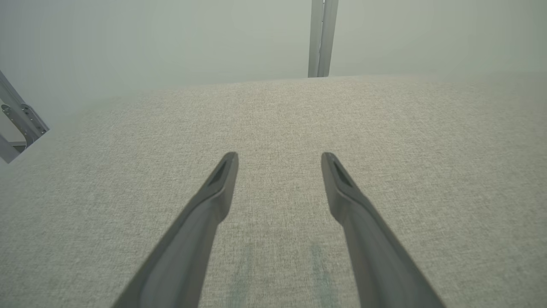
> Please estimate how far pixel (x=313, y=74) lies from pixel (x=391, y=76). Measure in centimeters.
Straight line: 34.2 centimeters.
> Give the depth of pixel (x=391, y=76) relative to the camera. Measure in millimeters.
Close to 381 millimeters.
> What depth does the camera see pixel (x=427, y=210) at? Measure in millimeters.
Estimated at 162 millimeters.
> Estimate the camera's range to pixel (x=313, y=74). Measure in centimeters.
I'd estimate 69.2 centimeters.
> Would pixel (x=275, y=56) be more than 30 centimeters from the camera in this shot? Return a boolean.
True
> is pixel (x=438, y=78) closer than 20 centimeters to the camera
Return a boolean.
False
